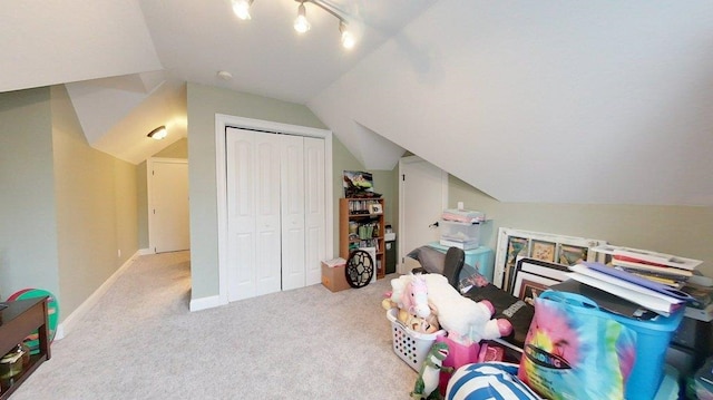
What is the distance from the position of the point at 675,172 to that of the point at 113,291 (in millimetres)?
5424

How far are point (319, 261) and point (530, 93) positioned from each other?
291 centimetres

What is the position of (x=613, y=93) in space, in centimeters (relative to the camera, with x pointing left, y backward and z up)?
(-137, -132, 57)

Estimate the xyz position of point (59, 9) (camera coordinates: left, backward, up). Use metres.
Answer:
(1.59, -1.32, 1.02)

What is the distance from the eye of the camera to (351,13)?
5.27 ft

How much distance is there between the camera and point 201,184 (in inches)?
106

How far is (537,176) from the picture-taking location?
2.01m

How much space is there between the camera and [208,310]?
2.64 metres

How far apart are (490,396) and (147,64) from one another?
3.26 m

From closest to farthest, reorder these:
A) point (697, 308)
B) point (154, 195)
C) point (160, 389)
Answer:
point (697, 308)
point (160, 389)
point (154, 195)

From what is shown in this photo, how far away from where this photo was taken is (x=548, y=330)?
1120 mm

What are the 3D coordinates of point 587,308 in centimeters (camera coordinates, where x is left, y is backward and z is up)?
(-103, -110, -48)

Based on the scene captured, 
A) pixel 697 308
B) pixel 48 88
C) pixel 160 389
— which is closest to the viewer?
pixel 697 308

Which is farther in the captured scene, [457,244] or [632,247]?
[457,244]

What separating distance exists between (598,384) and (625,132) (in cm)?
135

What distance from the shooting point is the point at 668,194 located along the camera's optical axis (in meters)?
1.55

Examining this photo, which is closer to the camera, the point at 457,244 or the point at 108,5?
the point at 108,5

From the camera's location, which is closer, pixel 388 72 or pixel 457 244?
pixel 388 72

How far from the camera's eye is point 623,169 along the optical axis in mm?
1592

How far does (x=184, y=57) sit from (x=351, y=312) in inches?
112

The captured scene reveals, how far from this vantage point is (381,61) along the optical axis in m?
2.03

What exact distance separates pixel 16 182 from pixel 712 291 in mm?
4778

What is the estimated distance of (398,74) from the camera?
6.59 feet
